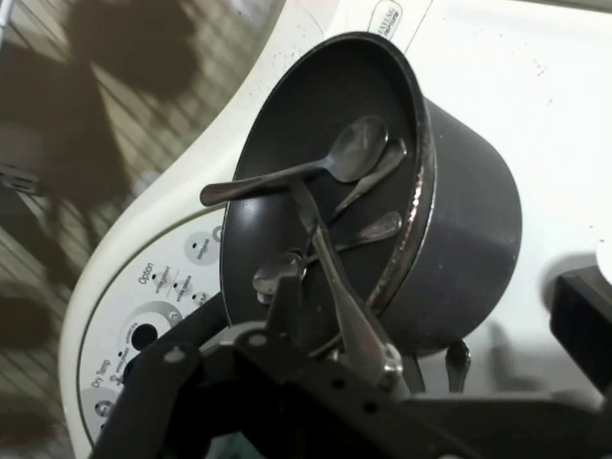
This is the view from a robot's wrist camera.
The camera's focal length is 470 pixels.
> So how far is the spot at (480, 51) from the spot at (65, 101), in millimetres? Just the number.
549
> So how far is the spot at (87, 53) from the spot at (252, 63), in millimetres? Just the number.
235
> So how far is the spot at (323, 140) from the spot at (431, 199), in millimetres? Just the number.
123
> Say the depth of the spot at (480, 51). [millimetres] Just the number.
375
